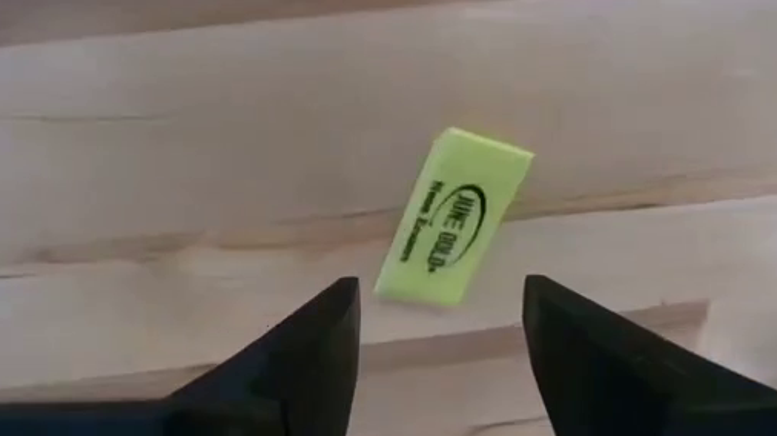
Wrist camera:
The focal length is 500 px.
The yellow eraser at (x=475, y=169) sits 2.9 centimetres from the gripper's fingertips.
